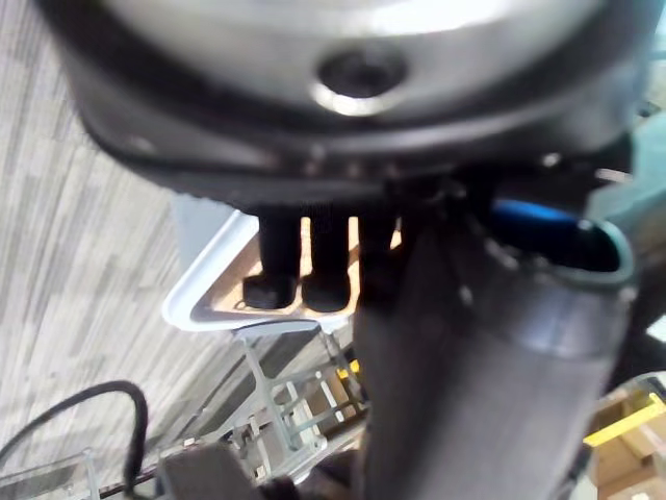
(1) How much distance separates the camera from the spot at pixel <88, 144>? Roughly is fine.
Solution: roughly 741 millimeters
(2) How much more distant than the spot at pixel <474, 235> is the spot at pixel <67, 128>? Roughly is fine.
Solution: roughly 642 millimeters
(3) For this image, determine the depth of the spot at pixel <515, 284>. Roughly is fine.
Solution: roughly 44 millimeters
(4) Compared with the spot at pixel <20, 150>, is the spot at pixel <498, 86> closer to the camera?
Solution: yep
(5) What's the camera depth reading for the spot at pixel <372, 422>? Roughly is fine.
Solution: roughly 79 millimeters
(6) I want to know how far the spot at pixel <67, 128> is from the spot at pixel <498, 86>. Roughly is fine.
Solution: roughly 962 millimeters
